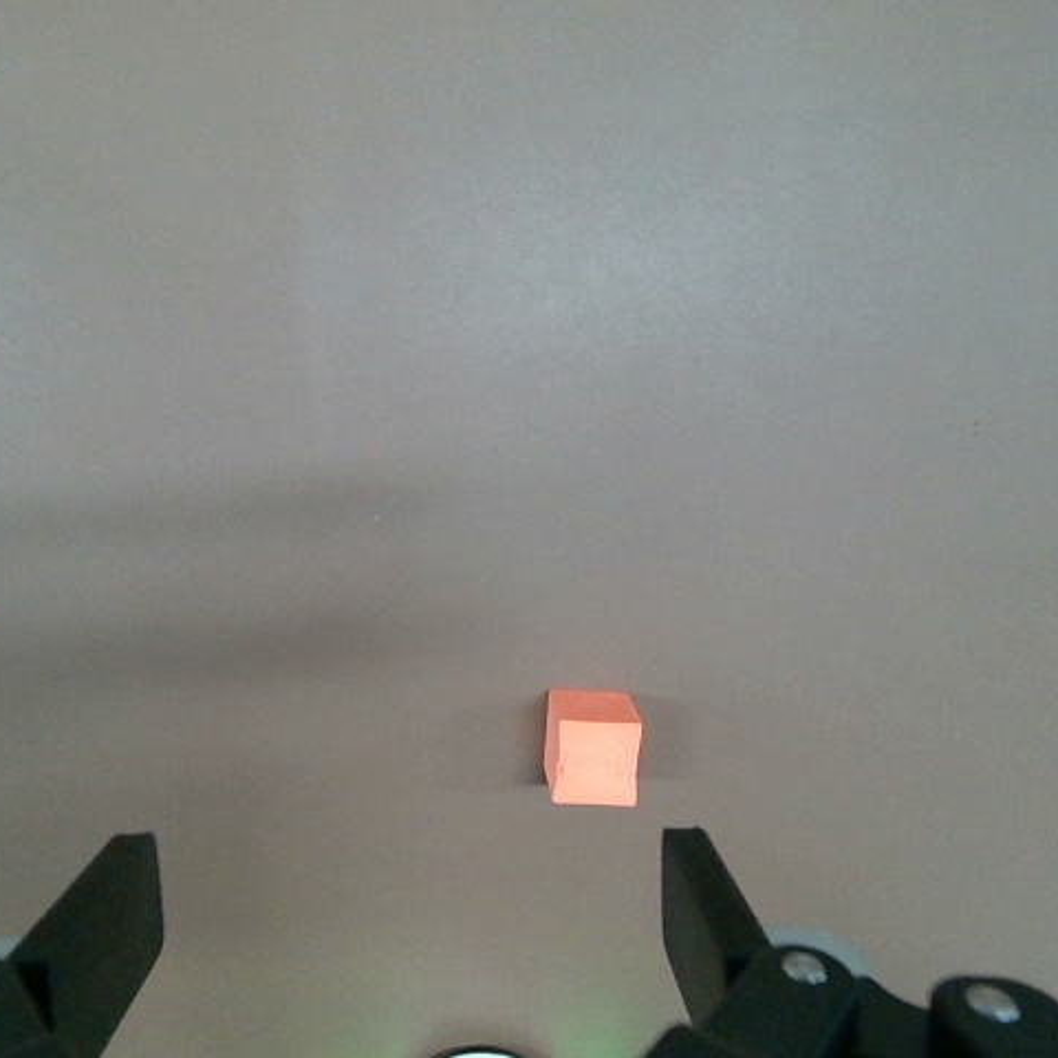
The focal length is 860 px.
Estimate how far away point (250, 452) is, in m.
0.61
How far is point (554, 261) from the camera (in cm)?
58.8
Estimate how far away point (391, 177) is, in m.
0.58
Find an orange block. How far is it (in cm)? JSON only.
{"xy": [591, 726], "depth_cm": 58.3}
